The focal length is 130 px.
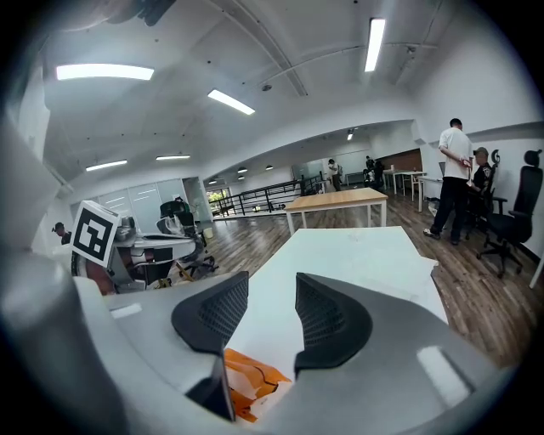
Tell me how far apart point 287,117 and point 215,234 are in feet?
12.45

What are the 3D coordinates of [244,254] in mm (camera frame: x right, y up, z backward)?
(-466, -684, -2085)

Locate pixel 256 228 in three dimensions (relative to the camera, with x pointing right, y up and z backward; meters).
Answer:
(-0.406, -0.364, -3.281)

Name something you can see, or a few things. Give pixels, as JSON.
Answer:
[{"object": "box", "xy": [252, 386]}]

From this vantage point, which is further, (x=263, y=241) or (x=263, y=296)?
(x=263, y=241)

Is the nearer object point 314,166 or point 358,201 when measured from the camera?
point 358,201

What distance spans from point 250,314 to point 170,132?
191.98 inches

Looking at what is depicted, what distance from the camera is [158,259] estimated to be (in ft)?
0.47

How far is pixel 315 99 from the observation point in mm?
2440

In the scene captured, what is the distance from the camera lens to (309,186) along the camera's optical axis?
4.33 meters

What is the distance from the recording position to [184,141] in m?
3.68

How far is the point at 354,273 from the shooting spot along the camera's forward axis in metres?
0.33

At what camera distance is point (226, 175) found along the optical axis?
5014 mm

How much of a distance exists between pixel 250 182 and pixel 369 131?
5.04 metres

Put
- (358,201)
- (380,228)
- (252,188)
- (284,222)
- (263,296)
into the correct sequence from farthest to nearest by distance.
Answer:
(252,188) → (284,222) → (358,201) → (380,228) → (263,296)

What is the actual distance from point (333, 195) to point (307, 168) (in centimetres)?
329.9

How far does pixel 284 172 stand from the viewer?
4.62 metres

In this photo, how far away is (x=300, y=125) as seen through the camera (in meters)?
2.84
